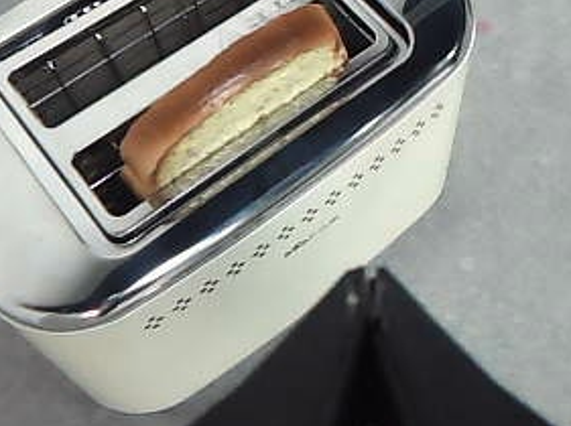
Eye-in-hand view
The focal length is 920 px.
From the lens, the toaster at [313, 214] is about 41.8 cm away.
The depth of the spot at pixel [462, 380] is 9.6 cm.
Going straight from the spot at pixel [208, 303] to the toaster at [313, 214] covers 6.0 cm.
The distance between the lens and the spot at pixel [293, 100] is 39.4 cm.
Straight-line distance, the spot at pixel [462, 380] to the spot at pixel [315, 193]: 30.5 cm.
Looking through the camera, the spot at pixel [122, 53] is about 45.3 cm away.
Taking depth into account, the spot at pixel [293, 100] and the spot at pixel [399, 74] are 5.0 cm apart.
